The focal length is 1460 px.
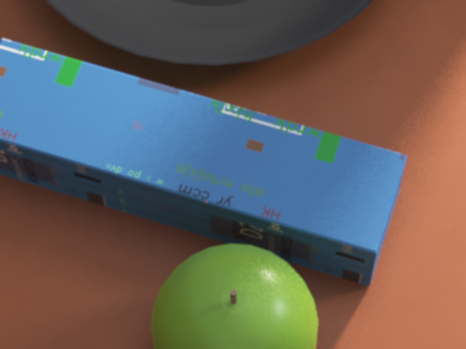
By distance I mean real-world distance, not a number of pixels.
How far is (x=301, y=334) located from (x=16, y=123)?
155 mm

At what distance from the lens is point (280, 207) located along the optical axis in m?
0.605

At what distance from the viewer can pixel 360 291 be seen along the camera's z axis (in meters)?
0.632

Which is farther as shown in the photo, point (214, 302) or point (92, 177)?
point (92, 177)

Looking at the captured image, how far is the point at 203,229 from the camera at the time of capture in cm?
63.5

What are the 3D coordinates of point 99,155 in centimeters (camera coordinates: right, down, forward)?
(-5.6, -0.8, 61.6)

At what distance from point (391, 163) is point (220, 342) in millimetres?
112

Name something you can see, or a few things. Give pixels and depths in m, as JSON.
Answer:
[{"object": "box", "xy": [196, 162], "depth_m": 0.614}]

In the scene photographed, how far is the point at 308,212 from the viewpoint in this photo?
0.604 meters

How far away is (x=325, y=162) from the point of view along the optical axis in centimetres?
61.3

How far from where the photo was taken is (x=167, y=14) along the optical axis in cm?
68.2

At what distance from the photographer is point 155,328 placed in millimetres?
581

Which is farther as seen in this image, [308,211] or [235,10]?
[235,10]

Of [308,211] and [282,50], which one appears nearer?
[308,211]

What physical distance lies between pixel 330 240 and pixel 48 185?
0.133 m

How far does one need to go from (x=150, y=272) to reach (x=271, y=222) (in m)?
0.066

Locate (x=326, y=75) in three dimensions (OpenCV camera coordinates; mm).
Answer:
(43, -46, 676)

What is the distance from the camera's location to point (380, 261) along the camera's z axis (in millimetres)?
637
